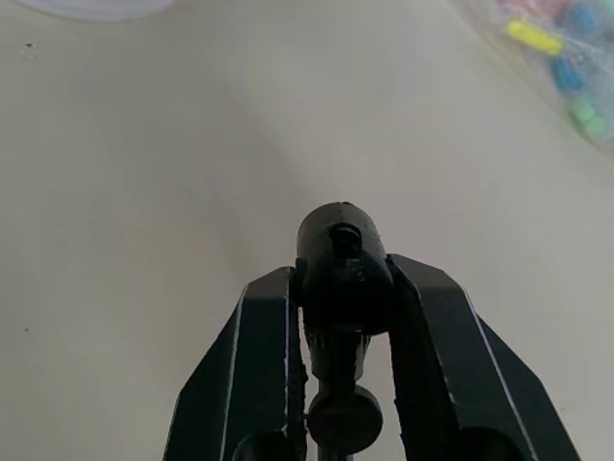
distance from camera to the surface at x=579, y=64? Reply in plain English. The distance between the lens and the surface at x=579, y=64 is 0.405 meters.
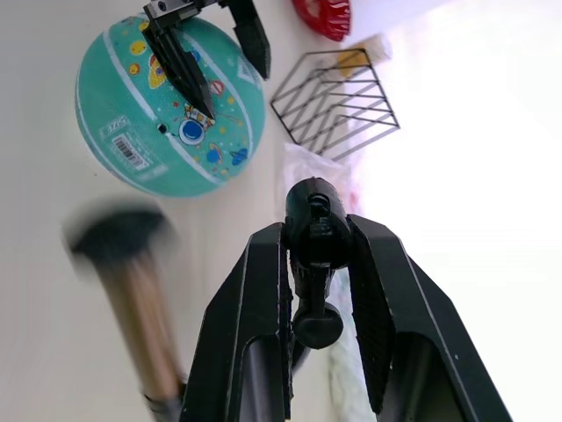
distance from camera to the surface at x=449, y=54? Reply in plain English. The distance between the lens and the surface at x=449, y=54 is 0.753 meters.
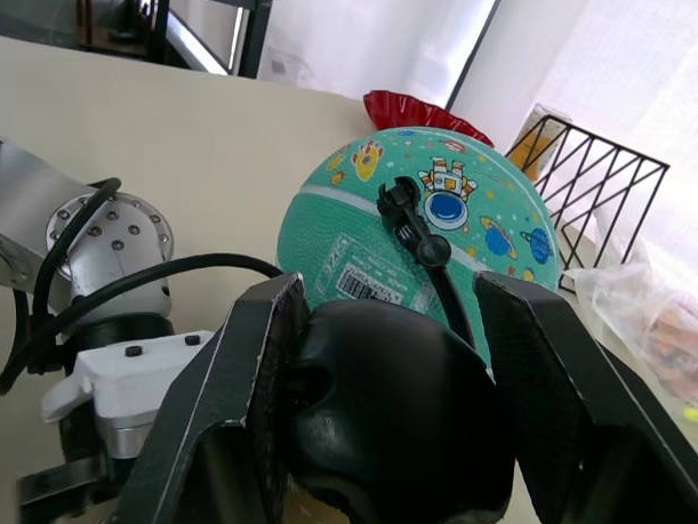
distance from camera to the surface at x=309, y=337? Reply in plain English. The distance between the lens and the surface at x=309, y=337 is 0.081 meters.
